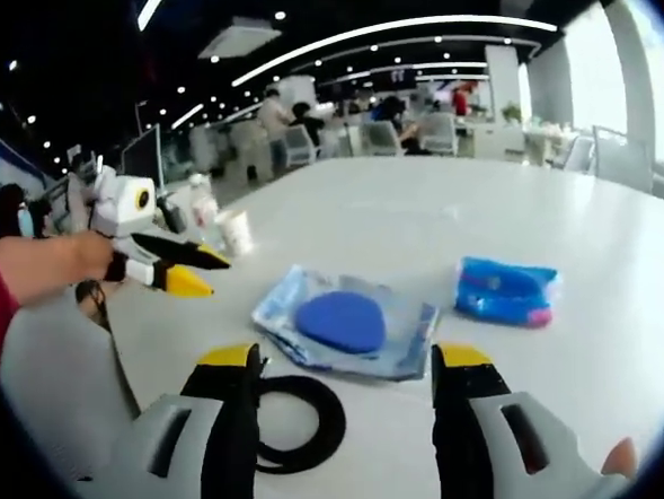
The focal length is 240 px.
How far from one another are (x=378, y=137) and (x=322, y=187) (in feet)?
6.035

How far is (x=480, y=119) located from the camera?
12.686ft

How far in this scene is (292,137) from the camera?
9.039 ft

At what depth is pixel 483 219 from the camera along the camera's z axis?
407 millimetres

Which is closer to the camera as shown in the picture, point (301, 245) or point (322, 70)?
point (301, 245)

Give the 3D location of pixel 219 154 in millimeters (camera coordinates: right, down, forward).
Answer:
(-2526, -2088, 4605)

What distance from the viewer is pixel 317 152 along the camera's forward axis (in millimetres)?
2816

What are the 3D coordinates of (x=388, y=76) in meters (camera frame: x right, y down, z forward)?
(0.715, -2.256, 2.467)

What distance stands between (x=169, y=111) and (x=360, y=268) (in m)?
5.612

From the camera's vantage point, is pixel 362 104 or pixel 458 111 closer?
pixel 362 104

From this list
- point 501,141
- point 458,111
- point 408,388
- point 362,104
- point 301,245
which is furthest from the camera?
point 458,111

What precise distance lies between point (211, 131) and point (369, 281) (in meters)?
5.533

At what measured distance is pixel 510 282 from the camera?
22.3 cm

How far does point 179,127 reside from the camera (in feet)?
12.658

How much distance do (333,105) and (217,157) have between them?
9.510 ft

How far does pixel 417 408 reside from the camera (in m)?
0.165

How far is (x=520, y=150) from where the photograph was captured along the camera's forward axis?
243.5 centimetres

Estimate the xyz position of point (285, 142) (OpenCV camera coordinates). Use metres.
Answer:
(-0.614, -1.386, 2.873)

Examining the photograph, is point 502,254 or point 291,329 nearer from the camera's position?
point 291,329

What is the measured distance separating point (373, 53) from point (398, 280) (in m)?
5.521

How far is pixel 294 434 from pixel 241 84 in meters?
5.850

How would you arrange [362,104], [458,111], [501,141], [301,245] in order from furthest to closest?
[458,111] → [362,104] → [501,141] → [301,245]

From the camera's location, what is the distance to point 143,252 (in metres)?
0.202
